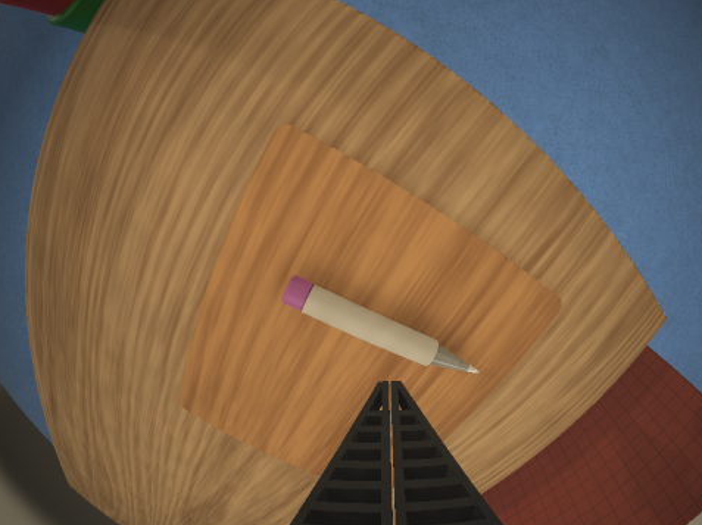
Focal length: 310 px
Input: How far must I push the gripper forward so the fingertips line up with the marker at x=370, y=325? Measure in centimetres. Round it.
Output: 5 cm.
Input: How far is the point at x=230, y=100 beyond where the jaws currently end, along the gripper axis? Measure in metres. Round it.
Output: 0.07 m.
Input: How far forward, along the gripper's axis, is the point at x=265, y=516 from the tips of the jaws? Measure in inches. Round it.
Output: 2 in.
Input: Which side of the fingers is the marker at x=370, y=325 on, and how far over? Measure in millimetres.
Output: 11 mm left.
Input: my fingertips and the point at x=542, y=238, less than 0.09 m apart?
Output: Nope.
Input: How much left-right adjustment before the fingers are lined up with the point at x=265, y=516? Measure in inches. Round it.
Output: 7 in left.
